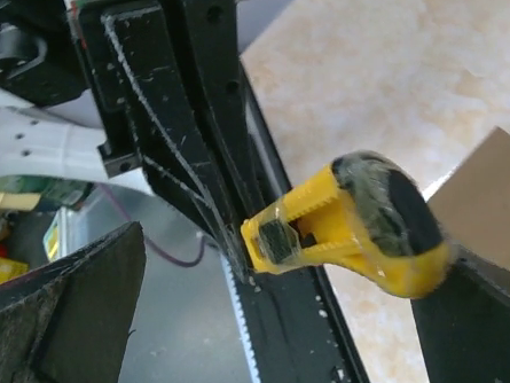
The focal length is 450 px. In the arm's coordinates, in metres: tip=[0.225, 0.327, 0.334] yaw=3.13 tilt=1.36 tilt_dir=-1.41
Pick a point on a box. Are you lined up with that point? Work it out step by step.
Box: pixel (507, 205)
Spot straight below the gripper: (275, 231)
Gap right in the picture ≈ 0.021 m
Gap up in the picture ≈ 0.077 m
Picture right, in the arm's axes = (cos(yaw), sin(yaw)) = (cos(3.13), sin(3.13)) = (-1.000, 0.012)
Picture up, in the arm's axes = (-sin(yaw), cos(yaw)) = (-0.012, -1.000)
Move = gap right × picture right + gap up × picture up = 0.021 × (-1.000, 0.012) + 0.077 × (-0.012, -1.000) = (-0.022, -0.077) m
New position = tip + move = (0.225, 0.327) + (-0.022, -0.077) = (0.203, 0.250) m
Distance to move = √((-0.022)² + (-0.077)²) = 0.080 m
Lined up (within 0.02 m)? 0.080 ≥ 0.02, so no
